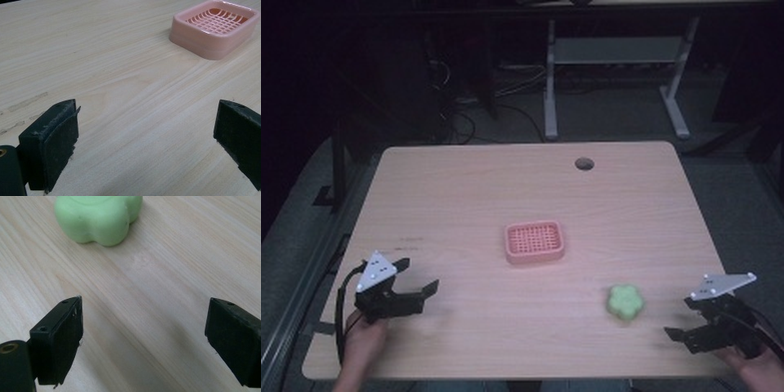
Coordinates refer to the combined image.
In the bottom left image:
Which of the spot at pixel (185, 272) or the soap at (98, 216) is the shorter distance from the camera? the soap at (98, 216)
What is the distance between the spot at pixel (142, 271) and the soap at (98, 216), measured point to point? 5.0 cm
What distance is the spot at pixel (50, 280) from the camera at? 13.6 cm
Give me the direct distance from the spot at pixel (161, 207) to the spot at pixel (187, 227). 2.9 cm
